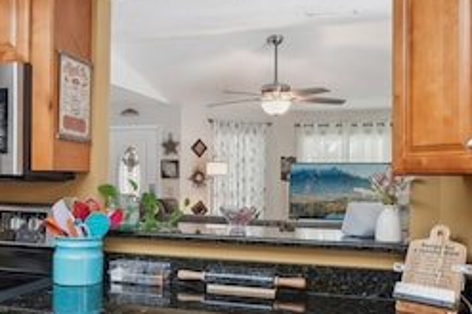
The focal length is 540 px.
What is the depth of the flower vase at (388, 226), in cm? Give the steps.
Opposite edges: (388, 204), (388, 243)
Real span ~ 13.7 cm
Span in pixels = 243 - 204 = 39 px
Distance = focal length * real span / span in pixels = 540 * 13.7 / 39 = 189.7 cm
